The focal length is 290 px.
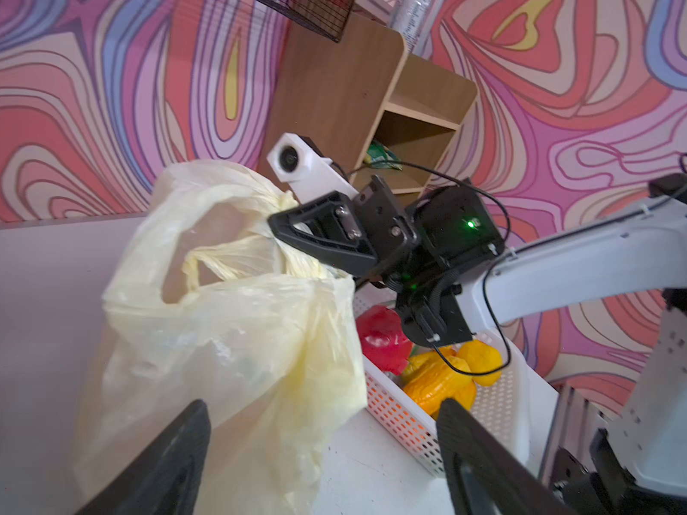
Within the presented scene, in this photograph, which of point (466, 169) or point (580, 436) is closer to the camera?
point (580, 436)

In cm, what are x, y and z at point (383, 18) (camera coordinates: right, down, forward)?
(8.6, -49.5, 63.7)

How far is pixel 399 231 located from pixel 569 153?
60.4cm

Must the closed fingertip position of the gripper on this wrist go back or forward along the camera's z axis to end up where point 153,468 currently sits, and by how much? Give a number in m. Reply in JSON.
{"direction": "back", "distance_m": 0.031}

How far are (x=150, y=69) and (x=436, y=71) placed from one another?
58.4 cm

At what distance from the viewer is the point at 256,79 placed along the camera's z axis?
1.839ft

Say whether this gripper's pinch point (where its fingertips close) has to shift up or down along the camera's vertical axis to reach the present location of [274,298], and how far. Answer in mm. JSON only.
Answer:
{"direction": "up", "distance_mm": 29}

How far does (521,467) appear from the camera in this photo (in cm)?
7.0

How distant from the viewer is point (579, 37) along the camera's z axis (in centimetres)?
57.1

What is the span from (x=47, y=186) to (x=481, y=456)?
2.073 feet

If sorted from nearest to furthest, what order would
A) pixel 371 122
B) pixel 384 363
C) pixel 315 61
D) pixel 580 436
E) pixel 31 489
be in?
1. pixel 31 489
2. pixel 384 363
3. pixel 371 122
4. pixel 315 61
5. pixel 580 436

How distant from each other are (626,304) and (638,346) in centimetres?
7.8

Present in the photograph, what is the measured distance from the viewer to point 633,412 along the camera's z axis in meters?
0.332

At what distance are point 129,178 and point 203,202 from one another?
19.13 inches

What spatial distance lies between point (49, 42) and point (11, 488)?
47.2cm

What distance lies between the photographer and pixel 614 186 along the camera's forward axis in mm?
580

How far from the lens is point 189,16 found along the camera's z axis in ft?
1.417

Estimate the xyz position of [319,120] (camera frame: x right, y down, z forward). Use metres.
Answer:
(-0.046, -0.236, 0.526)

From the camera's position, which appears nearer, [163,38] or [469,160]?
[163,38]

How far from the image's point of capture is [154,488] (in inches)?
2.48

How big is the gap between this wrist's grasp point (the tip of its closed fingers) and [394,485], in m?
0.349

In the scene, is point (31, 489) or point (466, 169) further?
point (466, 169)

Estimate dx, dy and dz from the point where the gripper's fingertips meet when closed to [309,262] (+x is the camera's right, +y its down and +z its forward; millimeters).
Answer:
(-15, -47, 92)

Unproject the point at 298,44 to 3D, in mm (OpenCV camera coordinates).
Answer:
(-86, -372, 527)

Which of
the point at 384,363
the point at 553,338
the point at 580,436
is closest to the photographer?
the point at 384,363

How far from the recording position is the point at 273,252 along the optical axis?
0.173 m

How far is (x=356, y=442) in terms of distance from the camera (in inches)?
14.99
